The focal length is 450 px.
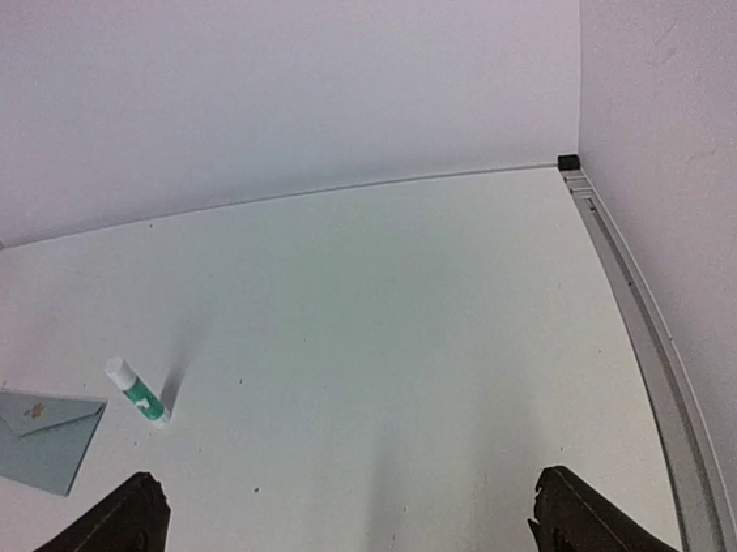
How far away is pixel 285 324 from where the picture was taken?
1.426 feet

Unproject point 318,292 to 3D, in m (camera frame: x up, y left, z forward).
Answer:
(-0.017, 0.052, 0.461)

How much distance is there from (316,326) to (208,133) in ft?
1.19

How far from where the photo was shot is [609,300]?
1.223ft

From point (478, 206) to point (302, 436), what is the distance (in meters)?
0.33

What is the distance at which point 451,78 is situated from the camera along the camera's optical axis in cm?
53.2

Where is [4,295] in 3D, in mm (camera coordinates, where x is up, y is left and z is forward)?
(-35, 641, 612)

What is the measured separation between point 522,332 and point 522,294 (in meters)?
0.05

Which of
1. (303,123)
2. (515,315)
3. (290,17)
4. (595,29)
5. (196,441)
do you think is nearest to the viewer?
(196,441)

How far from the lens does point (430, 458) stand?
0.996 ft

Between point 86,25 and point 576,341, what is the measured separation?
2.375 feet

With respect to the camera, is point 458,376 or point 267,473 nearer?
point 267,473

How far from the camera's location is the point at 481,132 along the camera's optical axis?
57.7 centimetres

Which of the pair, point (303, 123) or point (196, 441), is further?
point (303, 123)

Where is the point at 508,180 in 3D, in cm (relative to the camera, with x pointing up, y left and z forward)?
(12.2, -18.0, 54.9)

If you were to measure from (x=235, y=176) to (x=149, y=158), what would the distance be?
5.82 inches

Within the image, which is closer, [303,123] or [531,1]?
[531,1]

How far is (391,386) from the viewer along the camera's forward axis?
35.8 cm

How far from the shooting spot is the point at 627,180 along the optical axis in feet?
1.39

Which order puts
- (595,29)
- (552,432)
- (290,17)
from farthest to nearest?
(290,17), (595,29), (552,432)

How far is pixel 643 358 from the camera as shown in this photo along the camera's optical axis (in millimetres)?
329

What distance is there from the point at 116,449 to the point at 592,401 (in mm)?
412

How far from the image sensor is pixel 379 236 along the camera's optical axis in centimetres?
51.4
